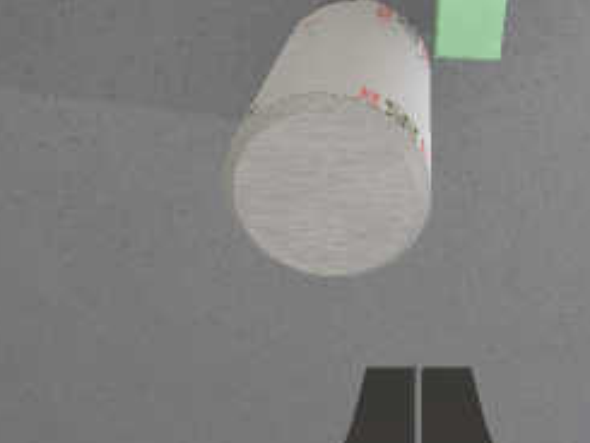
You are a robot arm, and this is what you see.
Which one is more in the foreground, the block located at (470,1) or the can located at (338,145)? can
Is it the case that the spot at pixel (475,63) is closer to the camera than the spot at pixel (263,333)? Reply YES or NO. YES
What's the camera's distance to the spot at pixel (128,439)? Report lengths in cm. Leave out the unit. 47.9
how far away is the spot at pixel (280,408) from the camera in this shot
Report lengths in cm. Leave out the unit. 44.3
